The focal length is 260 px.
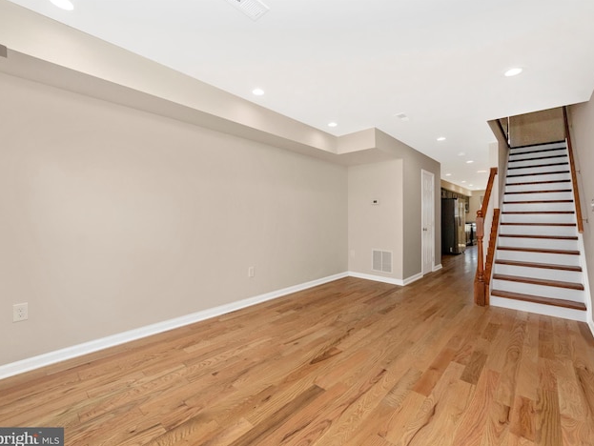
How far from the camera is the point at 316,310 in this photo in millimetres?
3417

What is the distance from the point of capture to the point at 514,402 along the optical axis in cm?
173

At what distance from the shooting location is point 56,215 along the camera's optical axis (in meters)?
2.19

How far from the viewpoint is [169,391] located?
1.85 meters

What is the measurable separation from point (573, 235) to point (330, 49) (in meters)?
4.40

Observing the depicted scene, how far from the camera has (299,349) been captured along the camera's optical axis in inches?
95.5

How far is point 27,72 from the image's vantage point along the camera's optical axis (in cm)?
197

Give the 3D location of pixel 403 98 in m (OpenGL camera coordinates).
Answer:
(1.20, 1.40, -2.97)

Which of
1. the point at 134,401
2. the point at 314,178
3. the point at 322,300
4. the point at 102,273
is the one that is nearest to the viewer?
the point at 134,401

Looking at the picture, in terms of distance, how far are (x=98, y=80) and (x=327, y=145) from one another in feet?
9.68

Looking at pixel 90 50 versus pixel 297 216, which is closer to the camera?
pixel 90 50

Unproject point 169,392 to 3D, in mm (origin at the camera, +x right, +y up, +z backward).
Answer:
(-891, -1179, -1834)

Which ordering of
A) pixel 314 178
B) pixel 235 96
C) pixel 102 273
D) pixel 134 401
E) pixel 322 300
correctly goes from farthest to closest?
pixel 314 178, pixel 322 300, pixel 235 96, pixel 102 273, pixel 134 401

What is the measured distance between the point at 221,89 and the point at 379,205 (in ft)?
11.0

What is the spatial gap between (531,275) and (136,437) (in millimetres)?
4784

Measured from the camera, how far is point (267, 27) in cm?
190

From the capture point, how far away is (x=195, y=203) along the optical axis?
306 centimetres

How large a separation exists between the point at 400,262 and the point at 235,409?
3746 mm

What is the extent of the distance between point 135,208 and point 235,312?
1697mm

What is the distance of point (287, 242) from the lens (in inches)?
163

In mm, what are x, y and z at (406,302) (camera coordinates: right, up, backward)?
(1538, -1115, -3719)

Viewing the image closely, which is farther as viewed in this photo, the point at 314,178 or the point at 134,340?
the point at 314,178
